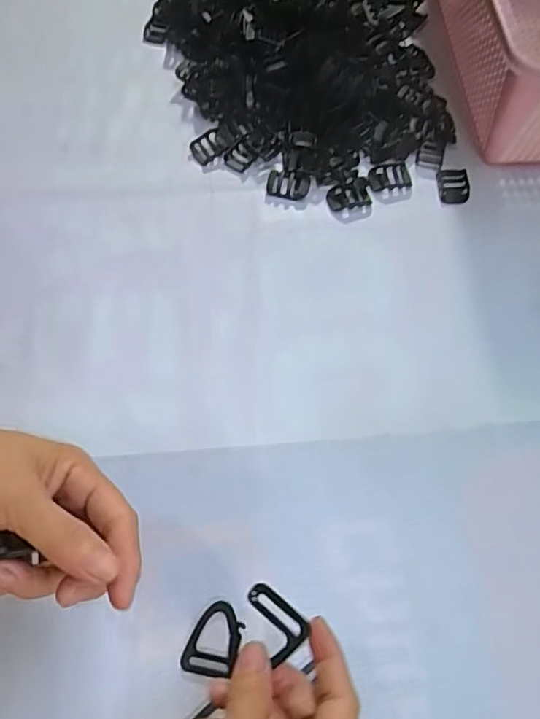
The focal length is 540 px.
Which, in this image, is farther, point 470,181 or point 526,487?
point 470,181

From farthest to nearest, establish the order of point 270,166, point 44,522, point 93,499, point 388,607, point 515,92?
point 270,166 → point 515,92 → point 388,607 → point 93,499 → point 44,522

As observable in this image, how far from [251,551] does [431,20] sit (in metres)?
0.609

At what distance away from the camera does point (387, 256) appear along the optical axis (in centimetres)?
47.2

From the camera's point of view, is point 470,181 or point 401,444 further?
point 470,181

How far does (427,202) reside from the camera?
0.500 m

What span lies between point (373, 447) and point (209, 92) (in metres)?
0.380

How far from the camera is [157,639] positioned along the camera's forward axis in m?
0.345

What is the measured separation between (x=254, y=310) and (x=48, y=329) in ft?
0.558

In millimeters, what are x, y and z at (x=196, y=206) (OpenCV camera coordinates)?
(-68, -142, 496)

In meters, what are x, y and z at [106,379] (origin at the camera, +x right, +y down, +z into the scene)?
(-0.130, 0.016, 0.425)

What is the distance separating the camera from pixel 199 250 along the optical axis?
0.476 metres

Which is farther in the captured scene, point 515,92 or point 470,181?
point 470,181

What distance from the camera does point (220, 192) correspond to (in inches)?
19.72

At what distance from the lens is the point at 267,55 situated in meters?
0.511

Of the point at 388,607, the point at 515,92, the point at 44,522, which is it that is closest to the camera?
the point at 44,522

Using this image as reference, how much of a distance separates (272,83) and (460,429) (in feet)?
1.201

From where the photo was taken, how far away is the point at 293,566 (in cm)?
36.4

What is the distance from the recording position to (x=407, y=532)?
14.72 inches

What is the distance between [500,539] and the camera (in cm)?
37.4

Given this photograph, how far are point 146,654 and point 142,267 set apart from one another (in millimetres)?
298

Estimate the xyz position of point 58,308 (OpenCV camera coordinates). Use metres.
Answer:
(-0.177, -0.043, 0.449)

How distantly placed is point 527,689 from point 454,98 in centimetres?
53.1
